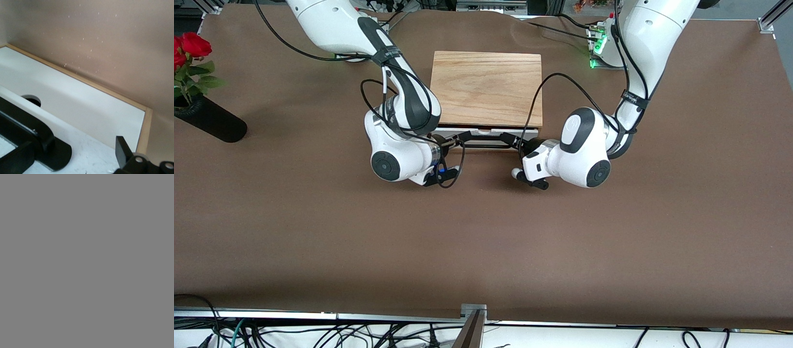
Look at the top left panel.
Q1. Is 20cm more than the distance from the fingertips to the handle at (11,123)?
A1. Yes.

